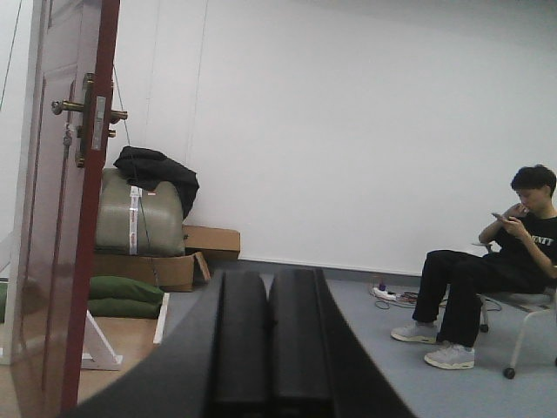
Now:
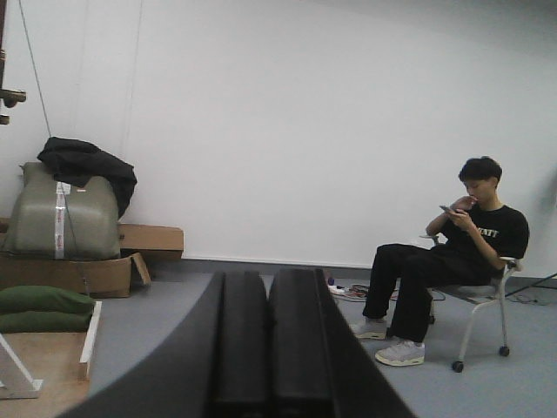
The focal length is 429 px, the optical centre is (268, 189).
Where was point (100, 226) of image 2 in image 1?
[167, 227]
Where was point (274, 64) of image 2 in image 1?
[328, 78]
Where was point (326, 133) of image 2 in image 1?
[378, 143]
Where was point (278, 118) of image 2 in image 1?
[331, 129]
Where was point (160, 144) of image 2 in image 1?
[221, 154]
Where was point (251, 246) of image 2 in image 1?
[303, 250]
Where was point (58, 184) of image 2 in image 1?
[132, 188]
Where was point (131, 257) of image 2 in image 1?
[194, 255]
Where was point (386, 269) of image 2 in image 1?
[436, 275]
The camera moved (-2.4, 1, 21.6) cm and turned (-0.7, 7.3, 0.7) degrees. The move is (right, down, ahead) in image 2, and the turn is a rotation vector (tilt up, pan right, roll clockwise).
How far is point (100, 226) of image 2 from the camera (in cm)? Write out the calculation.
Match in image 1: (167, 227)
Lens distortion: small
Without the rotation = (167, 227) rotated by (0.7, -7.3, -0.7) degrees = (108, 225)
Shift in x = 108 - 100 = 8 px, too small to triangulate
Depth ≈ 257.2 cm
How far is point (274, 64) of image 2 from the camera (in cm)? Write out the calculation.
Match in image 1: (328, 78)
Lens distortion: small
Without the rotation = (328, 78) rotated by (0.7, -7.3, -0.7) degrees = (272, 73)
Shift in y = 73 - 64 = 9 px, too small to triangulate
Depth ≈ 329.4 cm
